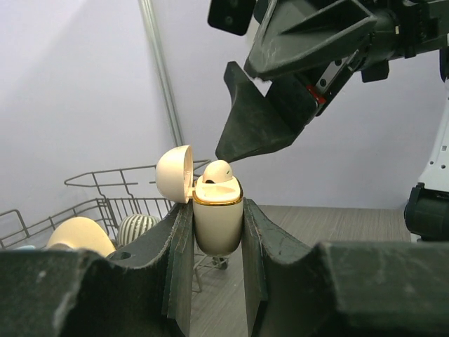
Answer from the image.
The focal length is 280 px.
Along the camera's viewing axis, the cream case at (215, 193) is 4.6 inches out.
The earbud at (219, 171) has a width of 0.5 inches.
